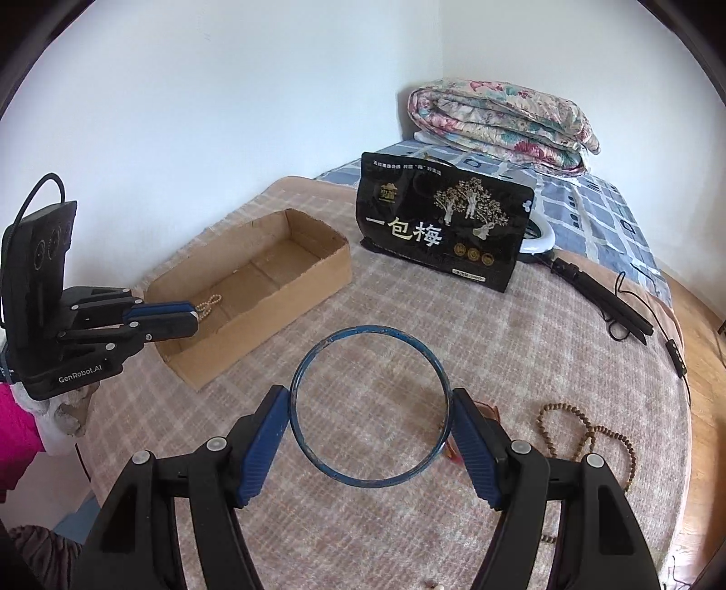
<question>depth of the surface at (241, 316)
1. 0.519 m
2. 0.256 m</question>
<answer>2</answer>
<question>depth of the surface at (419, 162)
1. 0.658 m
2. 2.973 m
3. 0.309 m
4. 1.398 m</question>
<answer>3</answer>
<question>depth of the surface at (299, 208)
1. 1.660 m
2. 1.140 m
3. 0.537 m
4. 0.782 m</question>
<answer>3</answer>
<question>depth of the surface at (244, 238)
1. 0.752 m
2. 0.391 m</question>
<answer>2</answer>
<question>depth of the surface at (540, 516)
1. 0.015 m
2. 0.043 m
3. 0.026 m</question>
<answer>2</answer>
<question>depth of the surface at (345, 151)
1. 0.366 m
2. 0.171 m
3. 0.785 m</question>
<answer>3</answer>
<question>Where along the depth axis is the surface at (488, 438), counting from the camera?
1. 0.158 m
2. 0.037 m
3. 0.077 m</question>
<answer>3</answer>
